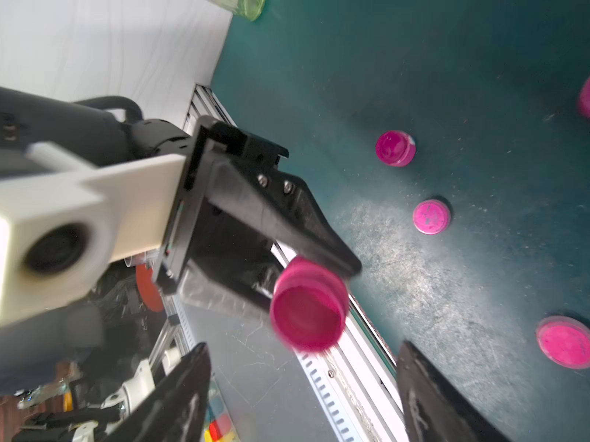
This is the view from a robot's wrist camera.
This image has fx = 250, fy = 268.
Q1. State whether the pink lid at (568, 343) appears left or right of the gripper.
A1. Confirmed: right.

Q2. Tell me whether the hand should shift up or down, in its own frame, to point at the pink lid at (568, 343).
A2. Go down.

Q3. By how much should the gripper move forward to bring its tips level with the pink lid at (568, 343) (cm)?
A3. 6.9 centimetres along the approach axis.

